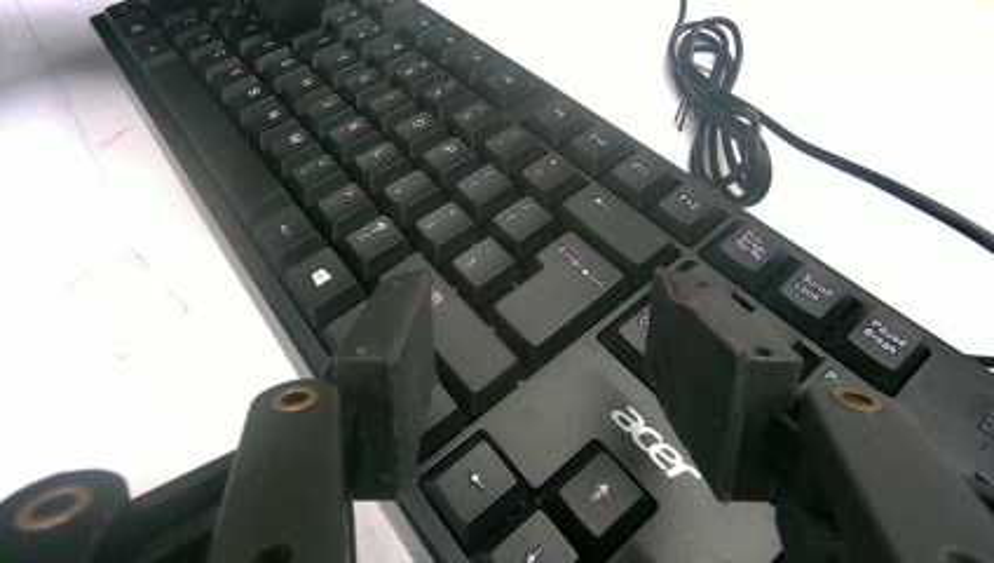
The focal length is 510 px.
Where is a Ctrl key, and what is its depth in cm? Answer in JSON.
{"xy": [474, 489], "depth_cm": 11.0}
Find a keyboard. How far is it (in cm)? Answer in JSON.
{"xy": [385, 155], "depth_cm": 17.1}
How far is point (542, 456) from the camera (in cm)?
11.6
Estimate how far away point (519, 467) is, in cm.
11.5
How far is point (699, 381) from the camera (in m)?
0.080
